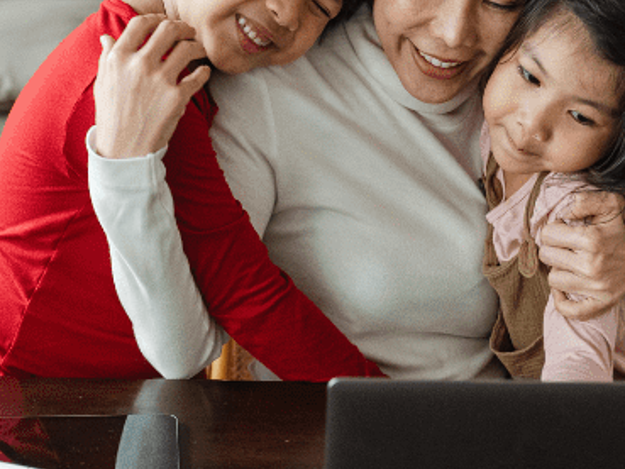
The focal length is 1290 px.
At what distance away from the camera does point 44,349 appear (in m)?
1.35

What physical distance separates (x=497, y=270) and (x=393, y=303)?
0.39ft

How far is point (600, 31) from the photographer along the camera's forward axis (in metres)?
1.25

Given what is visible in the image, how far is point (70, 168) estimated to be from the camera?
1.27m

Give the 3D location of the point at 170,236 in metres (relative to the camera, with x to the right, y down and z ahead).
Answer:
(-0.13, 0.00, 1.19)

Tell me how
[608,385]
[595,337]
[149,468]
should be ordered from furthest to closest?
[595,337] → [149,468] → [608,385]

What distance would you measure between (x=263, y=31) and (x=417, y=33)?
6.5 inches

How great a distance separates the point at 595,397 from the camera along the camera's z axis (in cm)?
84

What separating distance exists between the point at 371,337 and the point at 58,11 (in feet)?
5.66

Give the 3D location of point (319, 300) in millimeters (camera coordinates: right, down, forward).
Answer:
(8, 72, 1443)

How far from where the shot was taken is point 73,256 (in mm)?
1321

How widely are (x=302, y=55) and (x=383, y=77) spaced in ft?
0.33

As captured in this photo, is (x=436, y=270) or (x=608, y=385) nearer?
(x=608, y=385)

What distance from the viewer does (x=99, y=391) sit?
1.23 m

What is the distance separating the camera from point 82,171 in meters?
1.27

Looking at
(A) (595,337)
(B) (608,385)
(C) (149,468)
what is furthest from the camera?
(A) (595,337)

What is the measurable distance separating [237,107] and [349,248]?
20cm

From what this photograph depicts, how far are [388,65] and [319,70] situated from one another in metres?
0.08

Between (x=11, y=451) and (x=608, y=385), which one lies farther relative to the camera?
(x=11, y=451)

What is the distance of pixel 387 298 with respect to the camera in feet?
4.62

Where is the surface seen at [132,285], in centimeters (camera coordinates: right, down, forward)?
(-17, 5, 123)

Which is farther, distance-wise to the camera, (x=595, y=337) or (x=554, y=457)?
(x=595, y=337)

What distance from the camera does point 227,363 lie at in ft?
4.86
